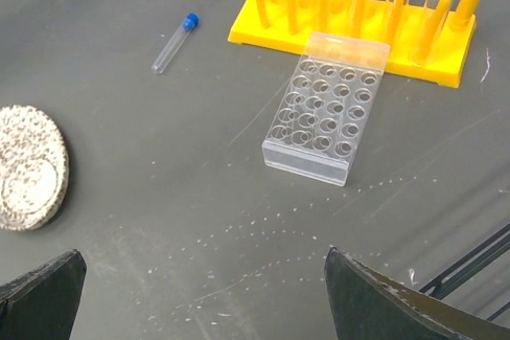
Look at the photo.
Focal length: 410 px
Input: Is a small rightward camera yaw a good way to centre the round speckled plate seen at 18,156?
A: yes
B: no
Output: B
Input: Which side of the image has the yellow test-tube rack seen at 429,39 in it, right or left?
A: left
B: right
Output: B
